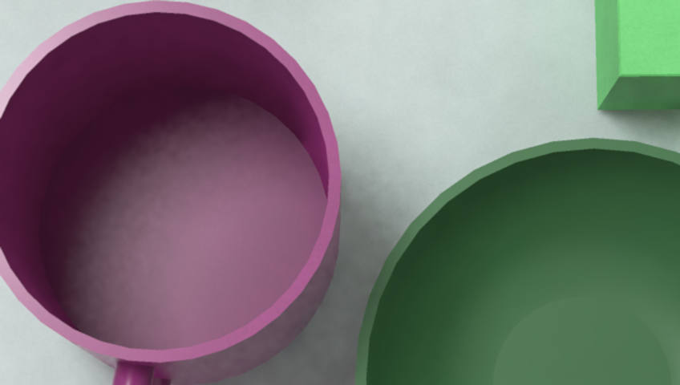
Is it the surface at (75, 50) or the surface at (13, 58) that's closer to the camera?
Options: the surface at (13, 58) | the surface at (75, 50)
the surface at (75, 50)
How far is the surface at (141, 142) from where the picture was taken?
Options: 29.3 centimeters | 62.6 centimeters | 13.7 centimeters
62.6 centimeters
Please identify which of the surface at (148, 354) and the surface at (627, 357) is nearest the camera.
Options: the surface at (627, 357) | the surface at (148, 354)
the surface at (148, 354)
Tell me how far it is between the surface at (13, 58) and the surface at (141, 142).
Options: 4.7 centimeters | 2.2 centimeters
4.7 centimeters
Give an estimate of the distance between the surface at (366, 1) and the surface at (148, 354).
Options: 16.0 centimeters | 9.9 centimeters | 25.9 centimeters
16.0 centimeters
